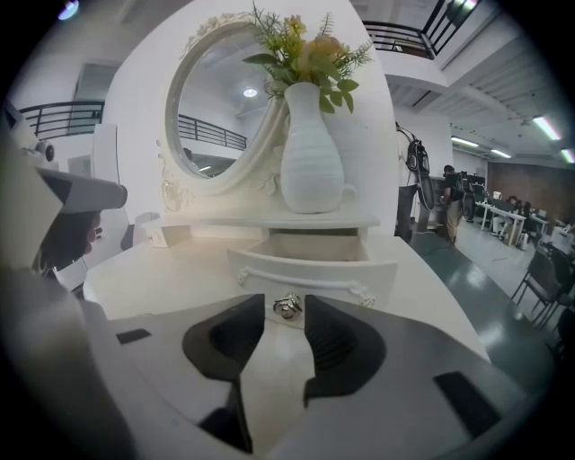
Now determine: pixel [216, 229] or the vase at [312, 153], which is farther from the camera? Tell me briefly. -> Looking at pixel [216, 229] and the vase at [312, 153], the one further back is pixel [216, 229].
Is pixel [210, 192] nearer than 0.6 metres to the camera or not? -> yes
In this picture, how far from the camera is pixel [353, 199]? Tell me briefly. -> Measured from the camera, pixel [353, 199] is 26.5 centimetres away.
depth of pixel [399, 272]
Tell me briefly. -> The range from the camera to pixel [399, 272] is 17.3 centimetres.
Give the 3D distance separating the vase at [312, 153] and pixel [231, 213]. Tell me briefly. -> Between the vase at [312, 153] and pixel [231, 213], the distance is 20.9 centimetres.
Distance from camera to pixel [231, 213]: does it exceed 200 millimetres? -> yes
